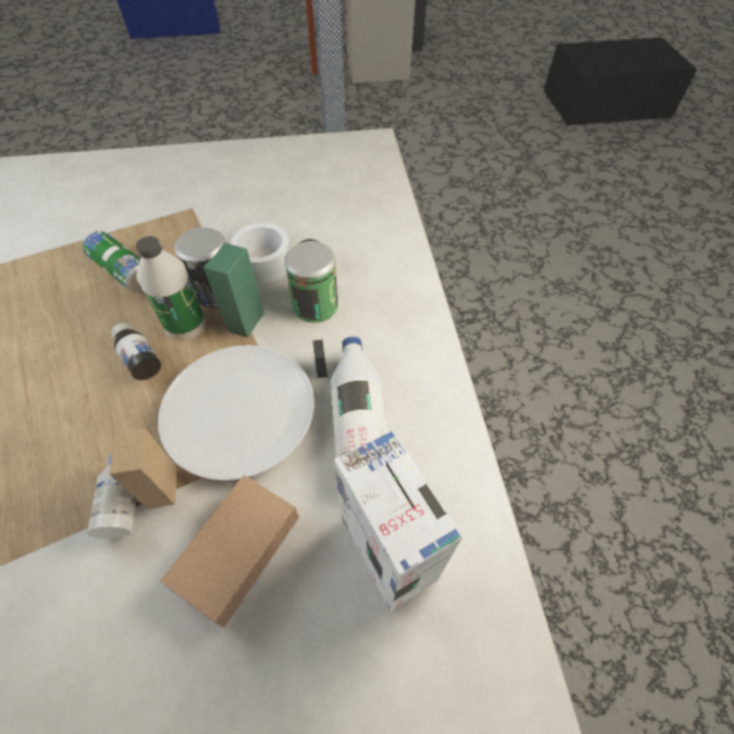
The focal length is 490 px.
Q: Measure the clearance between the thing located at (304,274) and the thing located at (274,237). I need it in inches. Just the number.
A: 2
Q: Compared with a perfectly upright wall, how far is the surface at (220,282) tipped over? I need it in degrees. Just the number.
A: 0
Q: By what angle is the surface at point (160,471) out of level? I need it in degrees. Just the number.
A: 90
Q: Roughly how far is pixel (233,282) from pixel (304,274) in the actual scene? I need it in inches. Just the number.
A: 4
